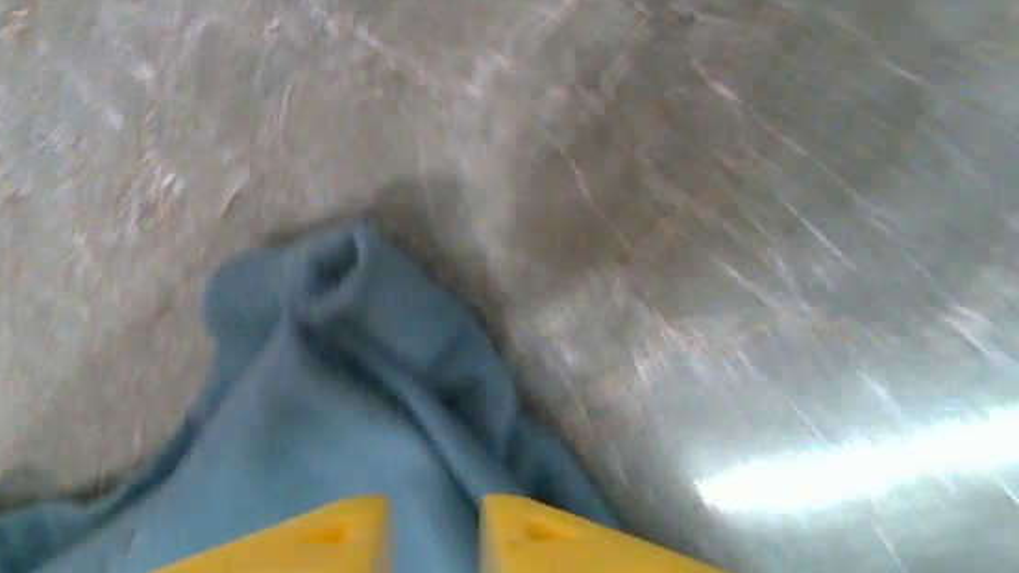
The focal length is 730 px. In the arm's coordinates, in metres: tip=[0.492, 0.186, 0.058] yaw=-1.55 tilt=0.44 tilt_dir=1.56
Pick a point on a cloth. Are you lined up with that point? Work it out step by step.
Cloth: at (356, 383)
Where the gripper would land: (499, 426)
Gap right in the picture ≈ -0.023 m
Gap up in the picture ≈ 0.002 m
Picture right, in the arm's axes = (cos(yaw), sin(yaw)) = (cos(-1.55), sin(-1.55)) = (0.021, -1.000)
Picture up, in the arm's axes = (-sin(yaw), cos(yaw)) = (1.000, 0.021)
Move = gap right × picture right + gap up × picture up = -0.023 × (0.021, -1.000) + 0.002 × (1.000, 0.021) = (0.002, 0.023) m
Goal = tip + move = (0.492, 0.186) + (0.002, 0.023) = (0.494, 0.209) m
Distance to move = √(0.002² + 0.023²) = 0.023 m
Lined up (within 0.02 m)? 0.023 ≥ 0.02, so no
